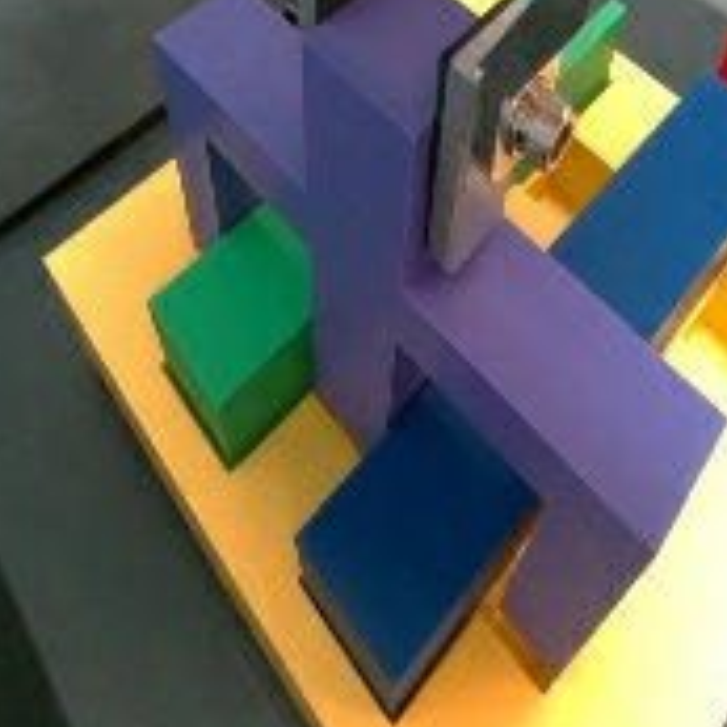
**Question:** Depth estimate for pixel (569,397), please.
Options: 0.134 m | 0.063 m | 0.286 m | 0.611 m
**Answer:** 0.134 m

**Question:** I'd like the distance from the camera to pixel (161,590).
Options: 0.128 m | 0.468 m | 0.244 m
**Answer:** 0.244 m

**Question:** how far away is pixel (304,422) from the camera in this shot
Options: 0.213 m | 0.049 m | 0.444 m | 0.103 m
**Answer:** 0.213 m

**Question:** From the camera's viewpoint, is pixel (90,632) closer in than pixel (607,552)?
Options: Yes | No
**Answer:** No

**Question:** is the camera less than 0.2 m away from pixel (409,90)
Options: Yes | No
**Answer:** Yes

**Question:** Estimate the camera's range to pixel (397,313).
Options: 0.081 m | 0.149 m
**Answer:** 0.149 m

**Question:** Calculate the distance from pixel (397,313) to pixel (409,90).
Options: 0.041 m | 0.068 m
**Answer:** 0.041 m

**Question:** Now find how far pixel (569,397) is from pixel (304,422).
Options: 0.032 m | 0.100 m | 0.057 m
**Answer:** 0.100 m

